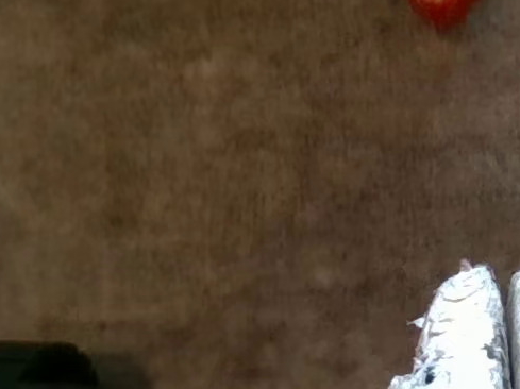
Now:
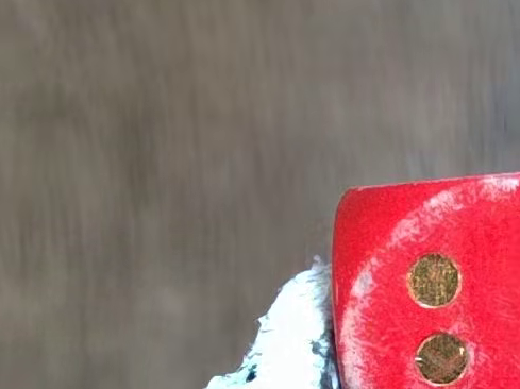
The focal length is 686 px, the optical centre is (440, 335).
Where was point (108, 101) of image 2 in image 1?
[291, 137]
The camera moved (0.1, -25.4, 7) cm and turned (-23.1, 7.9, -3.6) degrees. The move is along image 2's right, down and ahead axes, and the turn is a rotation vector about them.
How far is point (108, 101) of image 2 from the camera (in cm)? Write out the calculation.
Same point in image 1: (291, 137)
Lens distortion: small
Corrected for the turn = (291, 137) rotated by (23.1, -7.9, 3.6) degrees = (162, -262)
Shift in y = -262 - 101 = -363 px
Pixels from centre = -262 - 335 = -597 px
Depth = (focal length * move down - pixels from centre * move ahead) / shift = (686 * (-25.4) - (-597) * 7) / (-363) = (-17424.4 - (-4179)) / (-363) = -13245.4 / (-363) = 36.5 cm
